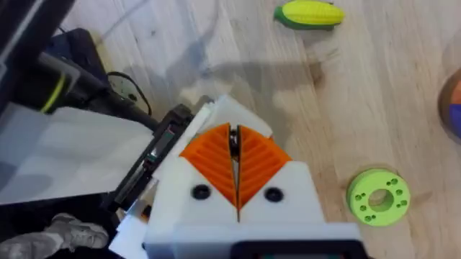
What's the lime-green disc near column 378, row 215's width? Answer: The lime-green disc near column 378, row 215: about 8.7 cm.
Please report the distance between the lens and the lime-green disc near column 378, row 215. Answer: That's 39.8 cm.
